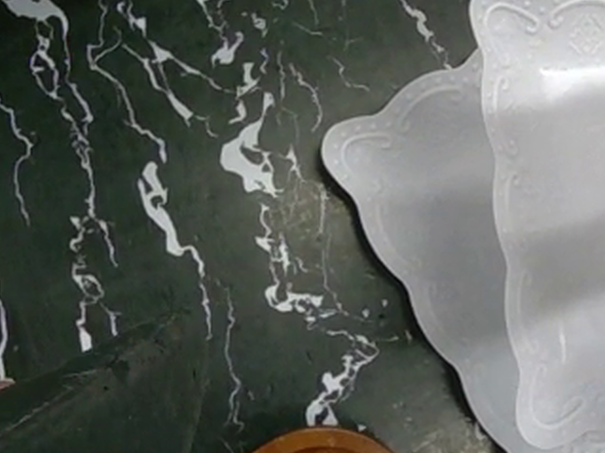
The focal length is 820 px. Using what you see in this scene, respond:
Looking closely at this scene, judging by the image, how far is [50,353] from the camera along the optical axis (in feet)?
1.498

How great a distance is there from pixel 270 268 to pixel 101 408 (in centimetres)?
35.2

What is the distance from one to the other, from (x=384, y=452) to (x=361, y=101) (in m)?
0.195

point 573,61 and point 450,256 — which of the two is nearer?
point 573,61

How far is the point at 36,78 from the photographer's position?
468mm

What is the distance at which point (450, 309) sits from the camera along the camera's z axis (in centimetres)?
45.8

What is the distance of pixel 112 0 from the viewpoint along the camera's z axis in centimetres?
47.4

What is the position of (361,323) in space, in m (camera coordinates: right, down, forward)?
(0.034, 0.054, 0.464)

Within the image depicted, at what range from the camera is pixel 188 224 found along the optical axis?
0.465m

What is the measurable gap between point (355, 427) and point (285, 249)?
0.349 feet

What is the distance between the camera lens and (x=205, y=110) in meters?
0.470

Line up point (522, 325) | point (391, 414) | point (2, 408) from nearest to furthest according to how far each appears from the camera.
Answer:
point (2, 408) → point (522, 325) → point (391, 414)

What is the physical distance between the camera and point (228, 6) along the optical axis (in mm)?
476

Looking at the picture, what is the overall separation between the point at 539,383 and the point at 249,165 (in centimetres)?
21.4

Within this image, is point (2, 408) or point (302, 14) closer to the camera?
point (2, 408)

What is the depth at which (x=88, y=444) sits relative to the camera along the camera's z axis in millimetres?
109

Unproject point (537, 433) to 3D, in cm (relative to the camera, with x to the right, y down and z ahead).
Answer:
(9.5, 8.4, 32.1)

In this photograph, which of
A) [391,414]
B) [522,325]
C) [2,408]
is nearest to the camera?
[2,408]

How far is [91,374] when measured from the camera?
0.369ft

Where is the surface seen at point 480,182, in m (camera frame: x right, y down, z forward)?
(0.104, -0.025, 0.467)

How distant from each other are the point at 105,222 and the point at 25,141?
5.9 centimetres

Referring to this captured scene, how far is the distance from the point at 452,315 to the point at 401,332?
3.1 cm
